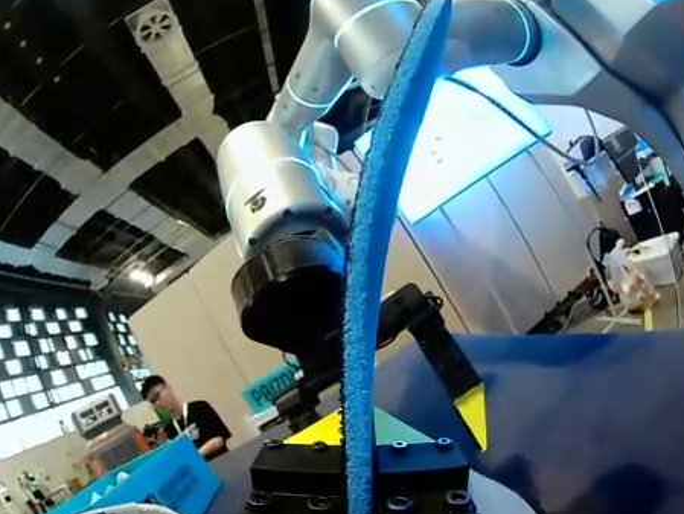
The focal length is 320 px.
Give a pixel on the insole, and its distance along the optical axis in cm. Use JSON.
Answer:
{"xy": [367, 281], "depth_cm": 6.7}

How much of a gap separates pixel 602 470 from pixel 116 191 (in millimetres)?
6547

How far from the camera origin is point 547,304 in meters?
2.088

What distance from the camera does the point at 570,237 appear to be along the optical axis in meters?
2.151

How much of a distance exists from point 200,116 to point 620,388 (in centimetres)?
603.5

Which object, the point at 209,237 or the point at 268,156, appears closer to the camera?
the point at 268,156

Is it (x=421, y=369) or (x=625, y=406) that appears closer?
(x=625, y=406)

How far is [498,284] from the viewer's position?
2.097 meters

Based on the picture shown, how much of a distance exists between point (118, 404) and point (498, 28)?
4072 millimetres

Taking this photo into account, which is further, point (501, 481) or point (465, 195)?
point (465, 195)

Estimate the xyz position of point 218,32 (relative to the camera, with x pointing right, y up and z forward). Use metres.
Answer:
(-2.032, 3.667, 4.013)

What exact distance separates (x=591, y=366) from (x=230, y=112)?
6.271 meters

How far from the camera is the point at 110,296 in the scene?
608.6cm

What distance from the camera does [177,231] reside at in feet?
21.162

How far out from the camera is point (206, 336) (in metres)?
2.299

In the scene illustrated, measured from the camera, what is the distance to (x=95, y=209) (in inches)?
184.95

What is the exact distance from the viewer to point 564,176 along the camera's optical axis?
226.4 cm

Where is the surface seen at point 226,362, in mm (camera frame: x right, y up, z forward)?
(-901, -789, 2272)
